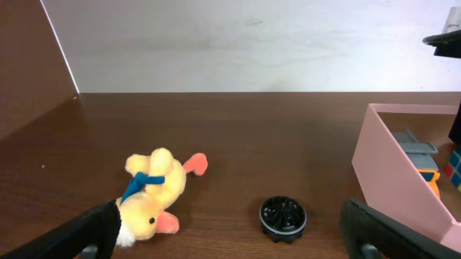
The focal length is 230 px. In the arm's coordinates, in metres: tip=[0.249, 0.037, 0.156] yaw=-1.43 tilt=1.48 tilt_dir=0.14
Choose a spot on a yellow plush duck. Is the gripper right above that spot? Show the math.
Yellow plush duck: at (157, 171)
Spot straight below the gripper: below the picture
Gap right in the picture ≈ -0.092 m
Gap up in the picture ≈ 0.146 m
Picture right, in the arm's axes = (cos(yaw), sin(yaw)) = (cos(-1.43), sin(-1.43)) = (0.140, -0.990)
Picture up, in the arm's axes = (-sin(yaw), cos(yaw)) = (0.990, 0.140)
Move = gap right × picture right + gap up × picture up = -0.092 × (0.140, -0.990) + 0.146 × (0.990, 0.140) = (0.132, 0.112) m
Target = tip + move = (0.249, 0.037) + (0.132, 0.112) = (0.381, 0.149) m
Length of the move = √(0.132² + 0.112²) = 0.173 m
Lined up (within 0.02 m)? 0.173 ≥ 0.02, so no
